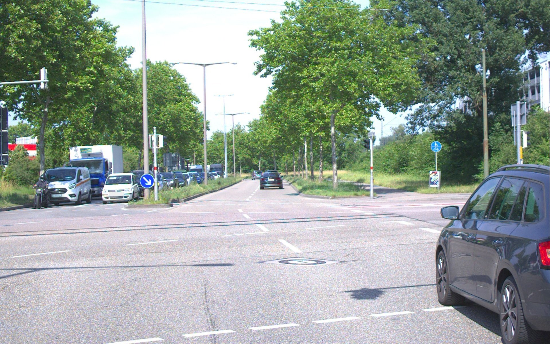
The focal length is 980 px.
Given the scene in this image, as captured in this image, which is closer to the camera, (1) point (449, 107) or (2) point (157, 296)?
(2) point (157, 296)

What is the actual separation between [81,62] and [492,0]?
3189 centimetres

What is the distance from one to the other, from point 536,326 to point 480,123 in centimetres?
5893

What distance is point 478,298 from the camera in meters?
8.82

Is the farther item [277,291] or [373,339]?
[277,291]

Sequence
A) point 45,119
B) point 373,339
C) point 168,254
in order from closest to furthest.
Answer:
point 373,339, point 168,254, point 45,119

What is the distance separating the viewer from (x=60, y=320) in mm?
9468

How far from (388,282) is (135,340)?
4711 mm

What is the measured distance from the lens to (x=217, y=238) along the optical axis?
2008cm

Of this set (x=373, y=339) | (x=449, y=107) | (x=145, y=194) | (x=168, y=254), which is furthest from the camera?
(x=449, y=107)

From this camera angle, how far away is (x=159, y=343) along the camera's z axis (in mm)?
8162

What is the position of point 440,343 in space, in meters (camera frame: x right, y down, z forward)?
(1.39, 1.45, 8.18)

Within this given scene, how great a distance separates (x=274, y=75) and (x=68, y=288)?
4687 cm

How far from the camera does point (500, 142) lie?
63.6 meters

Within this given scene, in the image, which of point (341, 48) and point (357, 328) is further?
point (341, 48)

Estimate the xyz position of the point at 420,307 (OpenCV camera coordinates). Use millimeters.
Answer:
(1544, 1439, 10253)

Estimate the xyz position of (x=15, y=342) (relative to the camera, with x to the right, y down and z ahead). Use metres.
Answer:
(-2.16, 1.45, 8.23)

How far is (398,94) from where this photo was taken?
55274 millimetres

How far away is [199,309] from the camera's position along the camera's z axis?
10121mm

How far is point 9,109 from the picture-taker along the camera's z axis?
50321 mm

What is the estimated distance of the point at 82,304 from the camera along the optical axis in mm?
10473

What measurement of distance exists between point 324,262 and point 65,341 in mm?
7238

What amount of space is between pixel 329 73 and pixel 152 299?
162 feet
